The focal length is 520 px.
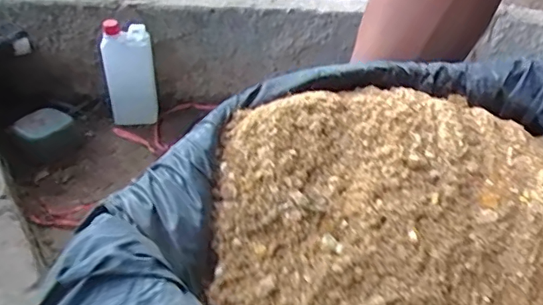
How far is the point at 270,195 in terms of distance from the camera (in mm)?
204

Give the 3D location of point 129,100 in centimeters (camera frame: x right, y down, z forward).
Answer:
(-30.4, -11.1, 110.2)

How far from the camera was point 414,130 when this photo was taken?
0.242 metres

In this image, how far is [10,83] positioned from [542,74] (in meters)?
1.051

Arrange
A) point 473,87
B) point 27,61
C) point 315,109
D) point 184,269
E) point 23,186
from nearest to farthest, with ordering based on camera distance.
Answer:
point 184,269, point 315,109, point 473,87, point 23,186, point 27,61

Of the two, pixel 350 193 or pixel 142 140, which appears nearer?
pixel 350 193

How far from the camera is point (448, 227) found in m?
0.218

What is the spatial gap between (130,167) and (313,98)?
853 mm

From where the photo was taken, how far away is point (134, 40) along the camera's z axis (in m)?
1.029

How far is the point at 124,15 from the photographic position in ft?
3.457

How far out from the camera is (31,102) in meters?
1.137

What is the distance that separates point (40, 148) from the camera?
3.382ft

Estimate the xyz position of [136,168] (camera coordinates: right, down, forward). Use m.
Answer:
(-0.272, 0.033, 1.041)

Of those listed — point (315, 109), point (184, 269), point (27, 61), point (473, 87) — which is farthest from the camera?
point (27, 61)

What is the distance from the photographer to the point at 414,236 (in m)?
0.208

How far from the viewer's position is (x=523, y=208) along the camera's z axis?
0.751ft

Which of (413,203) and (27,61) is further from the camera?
(27,61)

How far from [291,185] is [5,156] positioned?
935 millimetres

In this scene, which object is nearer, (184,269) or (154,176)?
(184,269)

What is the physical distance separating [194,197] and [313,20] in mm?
906

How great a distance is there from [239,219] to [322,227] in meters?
0.033

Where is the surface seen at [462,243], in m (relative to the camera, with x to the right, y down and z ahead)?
(0.080, 0.038, 0.215)

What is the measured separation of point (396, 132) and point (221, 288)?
0.110m
